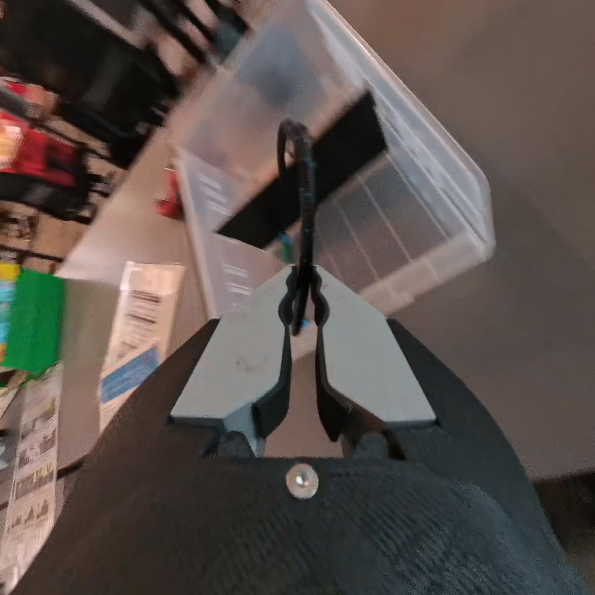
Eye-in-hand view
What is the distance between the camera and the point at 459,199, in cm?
about 17.4 cm

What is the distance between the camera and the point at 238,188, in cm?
about 38.5 cm

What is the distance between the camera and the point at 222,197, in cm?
about 34.3 cm

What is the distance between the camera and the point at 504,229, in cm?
about 20.6 cm

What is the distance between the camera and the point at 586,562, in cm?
about 61.8 cm

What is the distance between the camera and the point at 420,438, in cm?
about 6.0 cm

